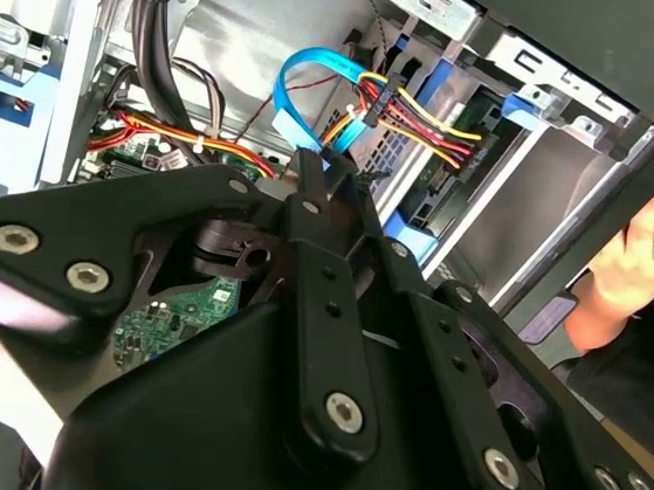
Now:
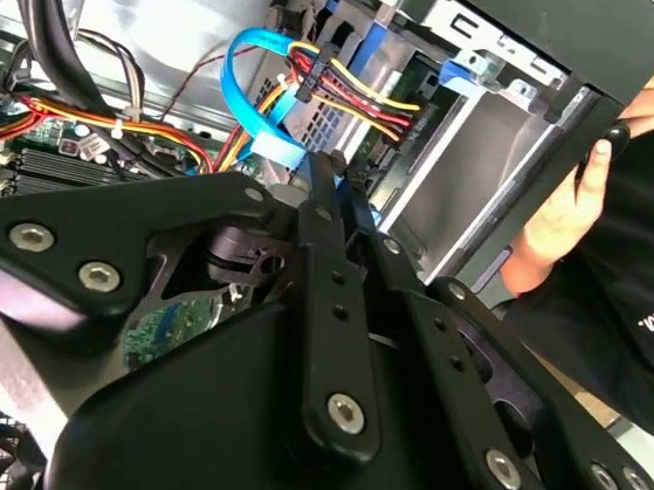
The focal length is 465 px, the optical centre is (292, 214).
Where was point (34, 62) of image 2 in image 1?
[132, 85]
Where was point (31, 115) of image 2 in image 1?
[123, 130]
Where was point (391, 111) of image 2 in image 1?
[453, 140]
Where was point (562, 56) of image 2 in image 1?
[629, 94]
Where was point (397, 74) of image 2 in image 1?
[461, 105]
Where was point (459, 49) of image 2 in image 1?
[522, 84]
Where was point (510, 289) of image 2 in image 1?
[576, 344]
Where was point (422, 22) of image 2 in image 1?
[487, 57]
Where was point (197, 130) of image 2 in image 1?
[266, 154]
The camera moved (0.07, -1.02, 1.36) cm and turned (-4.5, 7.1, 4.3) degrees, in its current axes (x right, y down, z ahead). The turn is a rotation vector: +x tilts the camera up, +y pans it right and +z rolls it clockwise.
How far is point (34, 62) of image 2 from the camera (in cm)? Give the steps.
Match in image 1: (132, 85)
Lens distortion: small
Corrected for the turn = (132, 85) rotated by (4.5, -7.1, -4.3) degrees = (48, 52)
Shift in x = 48 − 34 = 14 px
Pixels from centre = 48 − 292 = -244 px
Depth = (focal length × move right − pixels from centre × move ahead) ÷ shift = (465 × 0.07 − (-244) × 1.36) ÷ 14 = (32.55 − (-331.84)) ÷ 14 = 364.39 ÷ 14 = 26.0 cm
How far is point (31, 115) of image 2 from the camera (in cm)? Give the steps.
Match in image 1: (123, 130)
Lens distortion: small
Corrected for the turn = (123, 130) rotated by (4.5, -7.1, -4.3) degrees = (43, 102)
Shift in y = 102 − 115 = -13 px
Pixels from centre = 102 − 214 = -112 px
Depth = (focal length × move down − pixels from centre × move ahead) ÷ shift = (465 × (-1.02) − (-112) × 1.36) ÷ (-13) = (-474.3 − (-152.32)) ÷ (-13) = -321.98 ÷ (-13) = 24.8 cm
